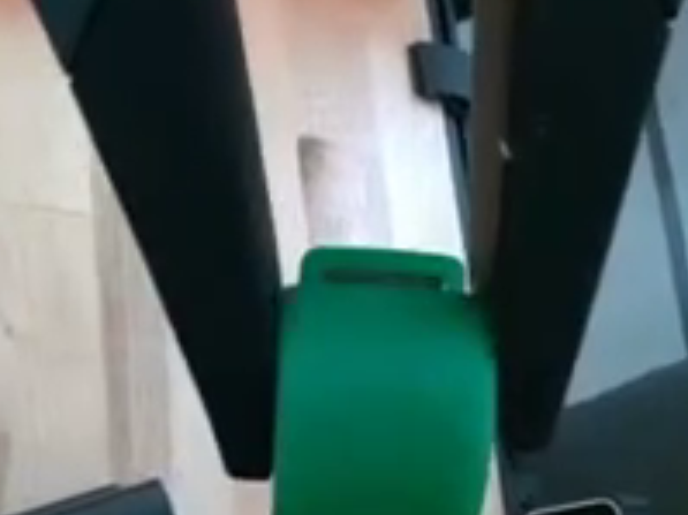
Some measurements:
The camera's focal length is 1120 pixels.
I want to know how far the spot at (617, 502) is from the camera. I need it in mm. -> 422 millimeters
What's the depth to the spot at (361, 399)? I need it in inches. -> 3.5 inches
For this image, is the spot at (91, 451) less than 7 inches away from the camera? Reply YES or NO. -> NO
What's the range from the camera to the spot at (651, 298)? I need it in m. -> 2.314 meters
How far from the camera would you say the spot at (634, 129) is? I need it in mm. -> 83 millimeters
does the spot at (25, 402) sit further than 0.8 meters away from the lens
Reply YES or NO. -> NO
